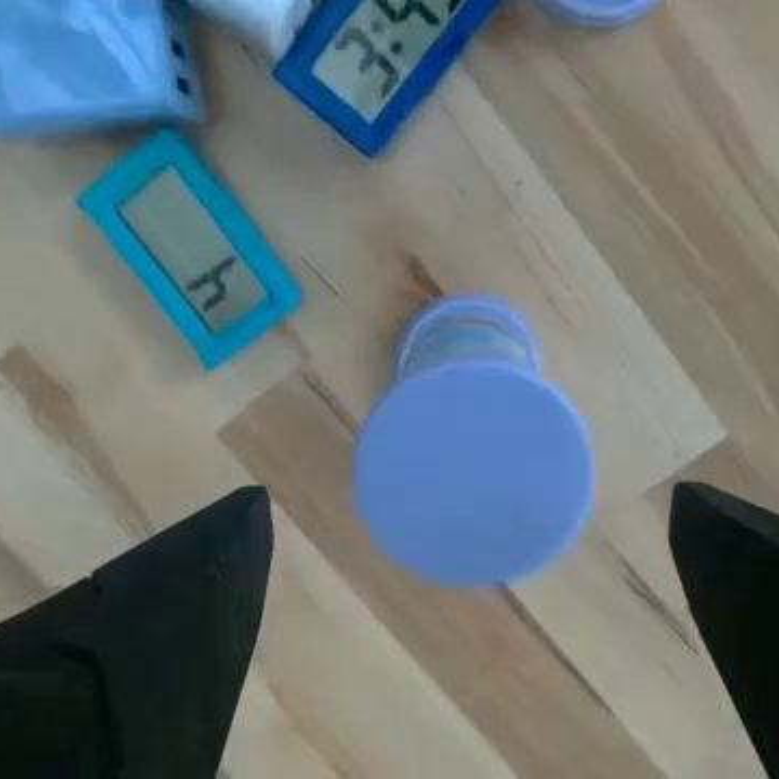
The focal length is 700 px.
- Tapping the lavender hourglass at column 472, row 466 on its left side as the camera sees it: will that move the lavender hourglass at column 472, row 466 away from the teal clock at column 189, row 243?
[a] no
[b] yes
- [b]
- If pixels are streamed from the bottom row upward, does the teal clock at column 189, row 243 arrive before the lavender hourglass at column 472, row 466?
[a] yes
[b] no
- [b]
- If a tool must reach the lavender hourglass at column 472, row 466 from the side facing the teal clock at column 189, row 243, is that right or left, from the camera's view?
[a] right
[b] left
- [b]
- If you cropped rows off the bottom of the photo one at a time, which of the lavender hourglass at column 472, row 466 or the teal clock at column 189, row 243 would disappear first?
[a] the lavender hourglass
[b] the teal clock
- [a]
